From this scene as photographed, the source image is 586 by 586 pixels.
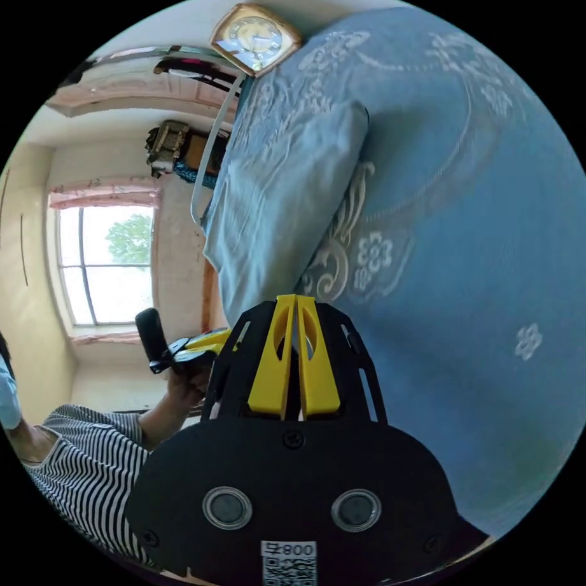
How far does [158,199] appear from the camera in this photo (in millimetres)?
2927

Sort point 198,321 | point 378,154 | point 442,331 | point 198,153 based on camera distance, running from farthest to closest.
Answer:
point 198,321
point 198,153
point 378,154
point 442,331

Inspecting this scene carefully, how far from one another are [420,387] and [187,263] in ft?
16.113

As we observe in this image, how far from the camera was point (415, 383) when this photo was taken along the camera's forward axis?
130mm

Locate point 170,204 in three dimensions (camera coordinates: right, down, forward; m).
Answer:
(-2.693, -1.982, 3.162)

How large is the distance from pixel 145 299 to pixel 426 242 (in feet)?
18.439

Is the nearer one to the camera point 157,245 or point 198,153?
point 198,153

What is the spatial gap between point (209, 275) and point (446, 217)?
198.42 inches

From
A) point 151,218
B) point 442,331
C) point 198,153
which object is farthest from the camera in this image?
point 151,218

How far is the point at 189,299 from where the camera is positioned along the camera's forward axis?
14.909ft

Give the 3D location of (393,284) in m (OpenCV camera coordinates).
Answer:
(0.097, -0.010, 0.157)

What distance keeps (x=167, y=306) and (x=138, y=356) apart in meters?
1.926

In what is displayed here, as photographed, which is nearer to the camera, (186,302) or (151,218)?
(151,218)

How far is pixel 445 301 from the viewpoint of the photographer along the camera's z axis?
0.116m

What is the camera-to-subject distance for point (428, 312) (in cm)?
12.8

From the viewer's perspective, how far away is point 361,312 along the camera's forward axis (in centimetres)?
18.4

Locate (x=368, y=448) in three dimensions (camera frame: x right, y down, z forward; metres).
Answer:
(0.023, 0.048, 0.039)

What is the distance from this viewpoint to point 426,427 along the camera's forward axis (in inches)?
4.34

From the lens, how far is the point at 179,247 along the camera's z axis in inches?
148.47

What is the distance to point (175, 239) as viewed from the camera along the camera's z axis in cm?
363.3

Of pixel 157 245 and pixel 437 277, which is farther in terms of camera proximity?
pixel 157 245

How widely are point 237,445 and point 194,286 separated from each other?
16.934 feet

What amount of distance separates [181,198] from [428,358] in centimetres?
459.9
